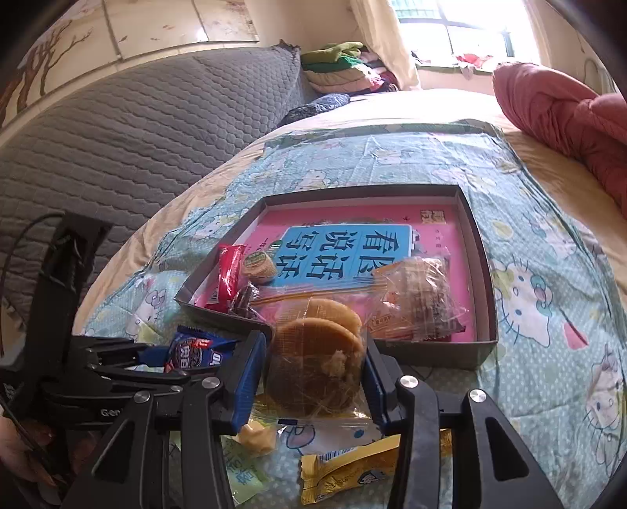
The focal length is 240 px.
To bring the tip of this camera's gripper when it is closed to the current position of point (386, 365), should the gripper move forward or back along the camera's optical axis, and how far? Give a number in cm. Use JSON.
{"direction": "back", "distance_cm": 4.4}

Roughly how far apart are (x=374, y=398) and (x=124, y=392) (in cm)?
11.9

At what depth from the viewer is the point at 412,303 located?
0.141 meters

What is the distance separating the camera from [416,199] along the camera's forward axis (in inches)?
11.39

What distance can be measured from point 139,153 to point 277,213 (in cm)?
56.7

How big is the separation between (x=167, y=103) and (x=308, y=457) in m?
0.995

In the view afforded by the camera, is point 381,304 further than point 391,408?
Yes

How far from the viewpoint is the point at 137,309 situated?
0.272 metres

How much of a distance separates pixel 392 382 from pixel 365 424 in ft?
0.288

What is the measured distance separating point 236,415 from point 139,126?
0.855 m

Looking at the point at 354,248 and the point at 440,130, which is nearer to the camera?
the point at 354,248

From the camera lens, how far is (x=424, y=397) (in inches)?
2.52

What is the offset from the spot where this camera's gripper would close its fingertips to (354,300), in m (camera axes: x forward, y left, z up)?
(0.081, -0.038, 0.013)

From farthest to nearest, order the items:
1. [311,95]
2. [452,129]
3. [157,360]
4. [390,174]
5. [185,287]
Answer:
1. [311,95]
2. [452,129]
3. [390,174]
4. [185,287]
5. [157,360]

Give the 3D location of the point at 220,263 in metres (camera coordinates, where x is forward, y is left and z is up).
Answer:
(0.262, 0.104, 0.013)

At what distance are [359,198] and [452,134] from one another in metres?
0.419

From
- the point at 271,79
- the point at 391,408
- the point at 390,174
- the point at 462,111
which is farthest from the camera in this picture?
the point at 271,79

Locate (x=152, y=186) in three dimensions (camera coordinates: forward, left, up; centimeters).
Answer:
(58.6, 48.6, 26.9)

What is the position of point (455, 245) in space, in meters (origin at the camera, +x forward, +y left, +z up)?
(0.221, -0.153, 0.030)

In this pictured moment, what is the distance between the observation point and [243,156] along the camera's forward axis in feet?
2.380

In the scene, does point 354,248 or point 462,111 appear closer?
point 354,248

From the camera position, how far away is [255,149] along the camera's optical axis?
29.86 inches

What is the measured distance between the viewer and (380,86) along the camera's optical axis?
1339 mm

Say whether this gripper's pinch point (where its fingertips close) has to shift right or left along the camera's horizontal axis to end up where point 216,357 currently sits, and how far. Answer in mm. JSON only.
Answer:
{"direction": "left", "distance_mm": 73}

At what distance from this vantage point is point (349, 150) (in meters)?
0.509

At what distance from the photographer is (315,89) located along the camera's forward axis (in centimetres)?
143.9

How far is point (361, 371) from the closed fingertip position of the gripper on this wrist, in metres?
0.040
